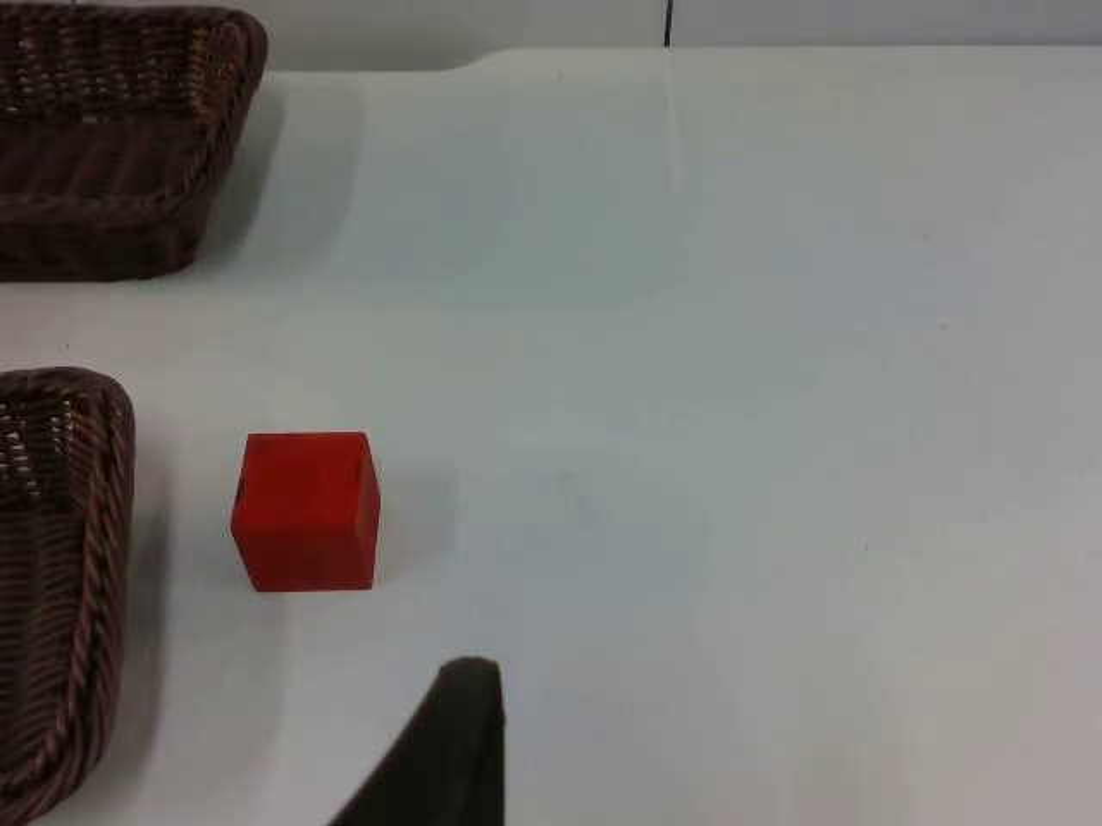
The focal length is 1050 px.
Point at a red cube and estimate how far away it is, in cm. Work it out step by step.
Location: (303, 529)
Endpoints: (305, 434), (305, 589)
Size in pixels = 589 − 434 = 155 px
Actual size ≈ 6.5 cm
Distance = focal length × actual size ÷ size in pixels = 1050 × 6.5 ÷ 155 = 44.0 cm
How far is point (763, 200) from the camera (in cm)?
61.0
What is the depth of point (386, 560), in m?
0.45
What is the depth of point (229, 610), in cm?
43.7
